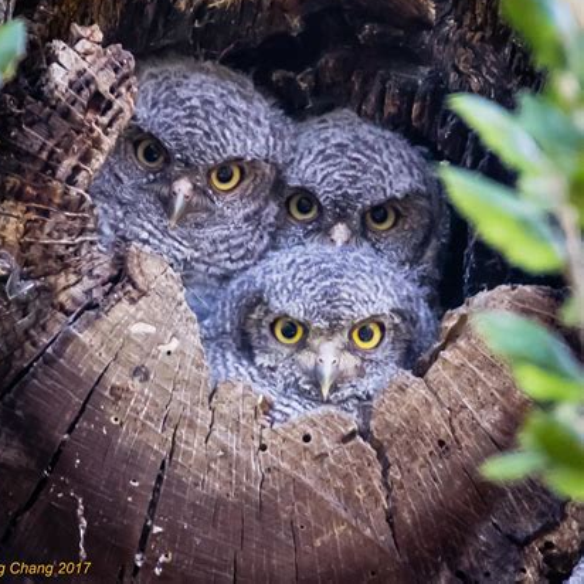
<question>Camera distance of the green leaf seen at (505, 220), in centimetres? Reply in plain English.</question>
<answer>The camera is separated from the green leaf seen at (505, 220) by 41.4cm.</answer>
